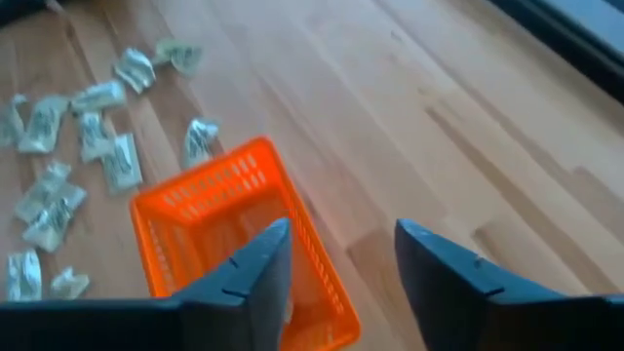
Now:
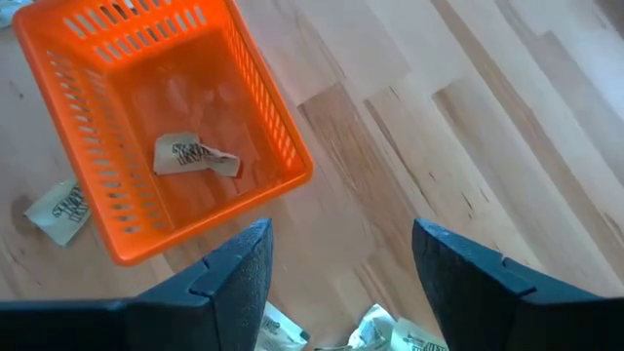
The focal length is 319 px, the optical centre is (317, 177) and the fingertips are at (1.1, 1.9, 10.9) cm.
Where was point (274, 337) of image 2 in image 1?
out of view
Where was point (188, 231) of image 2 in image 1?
out of view
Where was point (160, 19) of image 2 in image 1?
[231, 185]
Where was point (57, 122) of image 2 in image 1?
[146, 269]
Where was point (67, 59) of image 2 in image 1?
[161, 222]
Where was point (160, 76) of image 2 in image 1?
[227, 226]
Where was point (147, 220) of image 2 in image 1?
out of view
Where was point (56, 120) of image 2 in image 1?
[145, 267]
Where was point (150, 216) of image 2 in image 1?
out of view
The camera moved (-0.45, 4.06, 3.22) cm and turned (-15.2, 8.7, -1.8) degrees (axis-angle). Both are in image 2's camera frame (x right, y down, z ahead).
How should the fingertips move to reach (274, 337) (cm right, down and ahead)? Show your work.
Match in image 1: out of view, so can't triangulate
Estimated depth: about 21.0 cm
Right of the camera = (x - centre x) * depth / focal length = (274 - 317) * 21.0 / 319 = -2.8 cm
Down from the camera = (y - centre y) * depth / focal length = (337 - 177) * 21.0 / 319 = 10.5 cm
From the fingertips = (right, down, depth) - fingertips = (-2.8, 10.5, 21.0) - (1.1, 1.9, 10.9) = (-3.9, 8.6, 10.1) cm
Would closing now pinch that exact spot? no
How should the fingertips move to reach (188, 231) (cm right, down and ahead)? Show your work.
Match in image 1: out of view, so can't triangulate
Estimated depth: about 16.2 cm
Right of the camera = (x - centre x) * depth / focal length = (188 - 317) * 16.2 / 319 = -6.6 cm
Down from the camera = (y - centre y) * depth / focal length = (231 - 177) * 16.2 / 319 = 2.7 cm
From the fingertips = (right, down, depth) - fingertips = (-6.6, 2.7, 16.2) - (1.1, 1.9, 10.9) = (-7.7, 0.8, 5.3) cm
Would closing now pinch that exact spot? no
